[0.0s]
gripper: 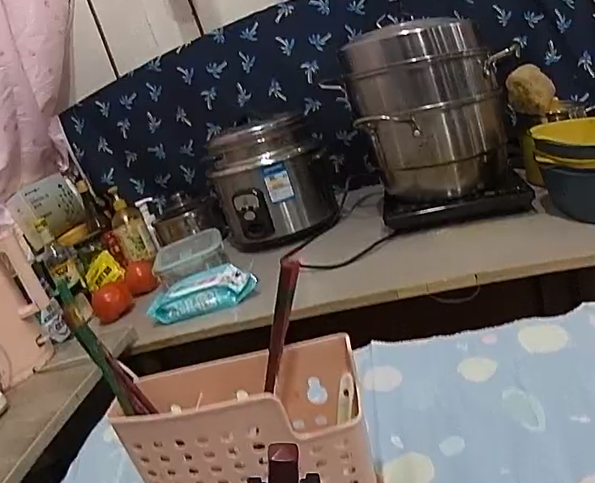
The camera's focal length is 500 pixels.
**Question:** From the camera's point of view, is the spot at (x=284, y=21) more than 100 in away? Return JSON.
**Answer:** {"estimate": false}

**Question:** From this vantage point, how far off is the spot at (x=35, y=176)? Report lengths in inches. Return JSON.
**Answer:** {"estimate_in": 49.9}

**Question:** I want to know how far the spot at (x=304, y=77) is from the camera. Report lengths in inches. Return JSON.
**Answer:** {"estimate_in": 47.5}

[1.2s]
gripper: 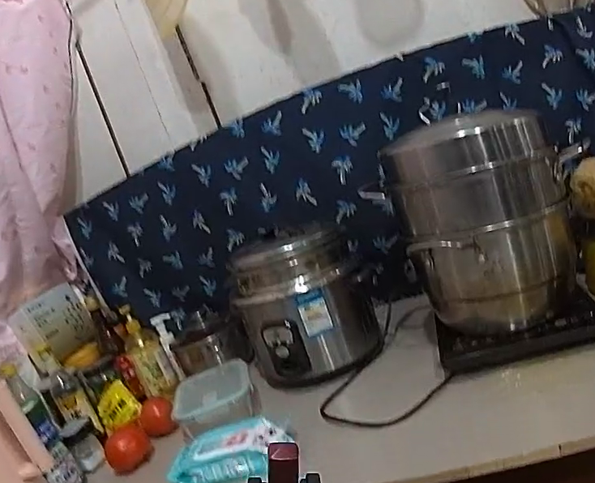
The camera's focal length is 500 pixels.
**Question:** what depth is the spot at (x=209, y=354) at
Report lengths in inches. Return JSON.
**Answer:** {"estimate_in": 42.3}

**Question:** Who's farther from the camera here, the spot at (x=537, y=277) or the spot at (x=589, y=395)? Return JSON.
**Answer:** {"estimate": "spot at (x=537, y=277)"}

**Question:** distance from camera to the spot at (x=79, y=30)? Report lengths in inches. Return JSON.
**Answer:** {"estimate_in": 48.9}

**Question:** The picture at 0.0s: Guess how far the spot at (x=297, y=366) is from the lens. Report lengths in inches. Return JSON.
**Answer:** {"estimate_in": 14.9}

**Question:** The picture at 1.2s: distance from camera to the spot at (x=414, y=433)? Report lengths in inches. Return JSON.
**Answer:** {"estimate_in": 24.6}

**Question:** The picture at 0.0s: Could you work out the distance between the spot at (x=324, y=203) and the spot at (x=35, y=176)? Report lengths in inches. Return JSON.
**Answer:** {"estimate_in": 31.8}

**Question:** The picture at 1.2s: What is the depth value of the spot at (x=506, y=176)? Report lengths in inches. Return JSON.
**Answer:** {"estimate_in": 26.4}

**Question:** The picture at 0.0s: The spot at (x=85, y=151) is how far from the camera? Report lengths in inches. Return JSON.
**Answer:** {"estimate_in": 54.6}

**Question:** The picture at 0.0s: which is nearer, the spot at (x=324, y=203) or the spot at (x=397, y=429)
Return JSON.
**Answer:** {"estimate": "spot at (x=397, y=429)"}

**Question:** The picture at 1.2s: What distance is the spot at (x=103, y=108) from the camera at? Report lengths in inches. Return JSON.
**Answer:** {"estimate_in": 50.3}

